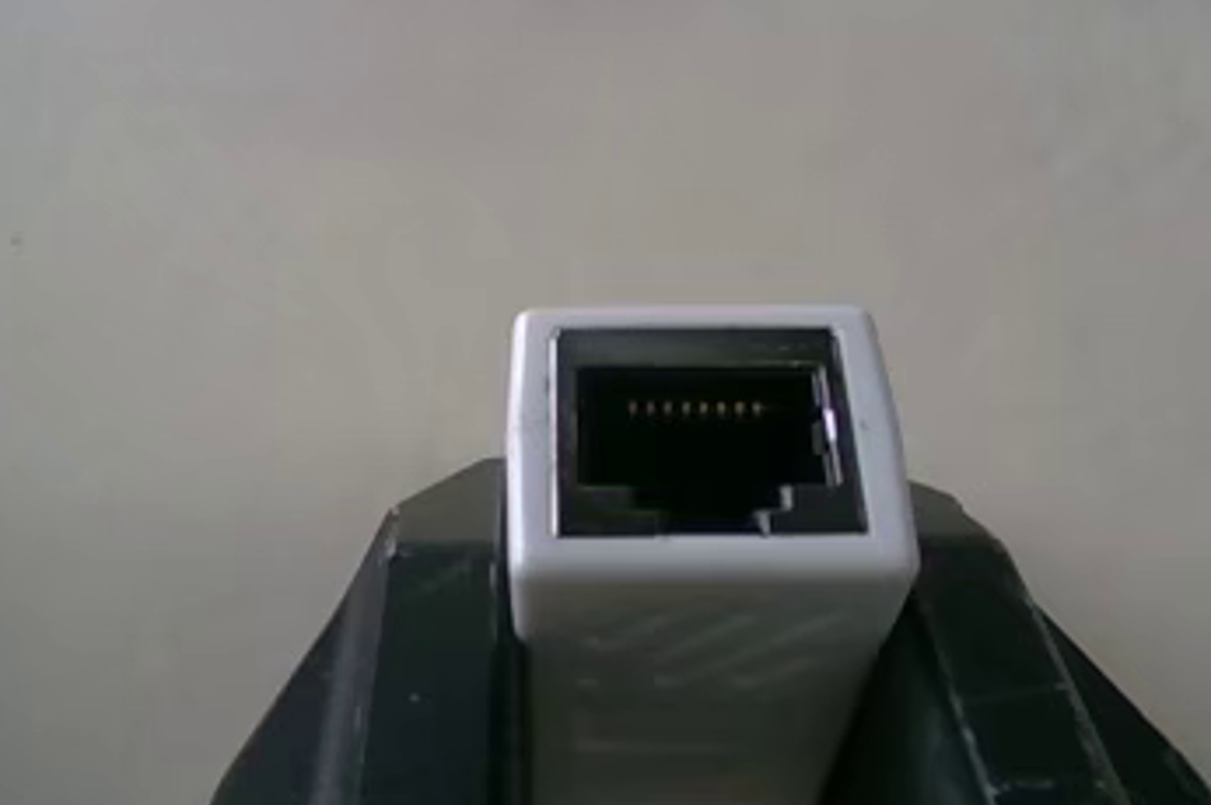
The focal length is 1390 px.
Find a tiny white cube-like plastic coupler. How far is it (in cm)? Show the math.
Position in the image: (708, 530)
Edge pixels: (509, 568), (915, 568)
Size in pixels = 915 - 509 = 406 px
True size ≈ 2.1 cm
Distance = focal length · true size / size in pixels = 1390 · 2.1 / 406 = 7.2 cm
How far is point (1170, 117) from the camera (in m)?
0.126
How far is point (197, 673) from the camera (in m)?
0.104
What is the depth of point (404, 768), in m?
0.063
